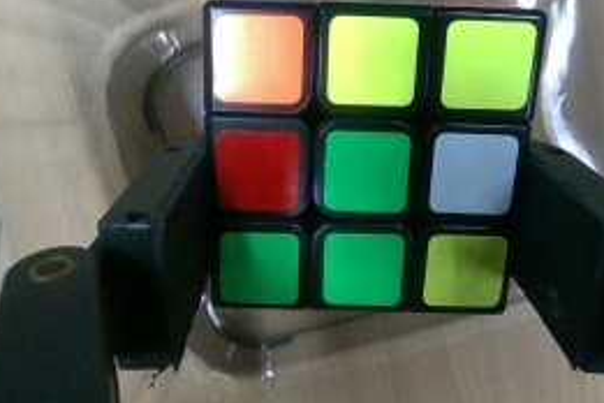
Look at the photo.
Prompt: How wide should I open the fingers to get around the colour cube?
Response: The colour cube: about 5.8 centimetres.

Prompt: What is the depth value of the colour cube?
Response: Around 9.1 centimetres.

